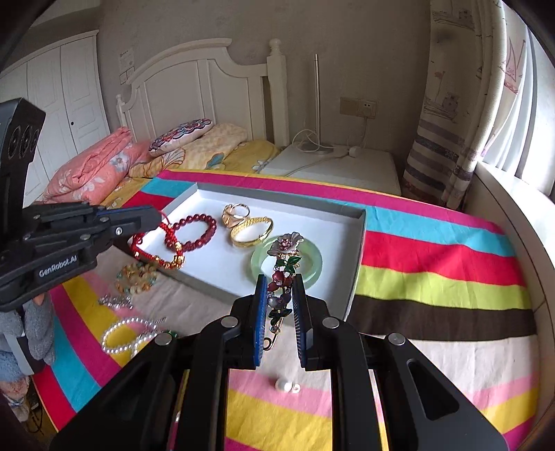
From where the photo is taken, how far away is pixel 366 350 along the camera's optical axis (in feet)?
0.227

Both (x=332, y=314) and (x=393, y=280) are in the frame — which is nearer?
(x=332, y=314)

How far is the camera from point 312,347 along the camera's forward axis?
2.77 inches

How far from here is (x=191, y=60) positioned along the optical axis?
2.857ft

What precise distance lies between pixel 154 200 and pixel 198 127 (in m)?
0.701

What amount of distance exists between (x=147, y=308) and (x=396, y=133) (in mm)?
1091

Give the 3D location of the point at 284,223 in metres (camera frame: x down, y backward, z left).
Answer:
(-0.008, -0.298, -0.008)

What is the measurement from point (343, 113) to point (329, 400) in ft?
3.441

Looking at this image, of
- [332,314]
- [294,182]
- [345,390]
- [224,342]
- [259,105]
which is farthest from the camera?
[259,105]

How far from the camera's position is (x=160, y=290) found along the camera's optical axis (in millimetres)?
222

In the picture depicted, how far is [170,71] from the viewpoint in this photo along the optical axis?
37.33 inches

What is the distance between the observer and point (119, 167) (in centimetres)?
88.9

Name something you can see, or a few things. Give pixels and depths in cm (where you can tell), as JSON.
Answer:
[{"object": "jade bangle", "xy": [314, 264]}, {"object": "flower brooch", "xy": [284, 274], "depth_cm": 12.7}, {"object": "red cord bracelet", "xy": [153, 250]}]

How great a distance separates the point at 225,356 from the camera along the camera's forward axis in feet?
0.216

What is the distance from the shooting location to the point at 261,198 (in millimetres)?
322

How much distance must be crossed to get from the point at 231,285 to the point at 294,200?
0.489ft

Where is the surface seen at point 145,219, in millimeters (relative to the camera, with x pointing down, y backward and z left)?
(-7, -135, 98)

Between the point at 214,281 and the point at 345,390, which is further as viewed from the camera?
the point at 214,281
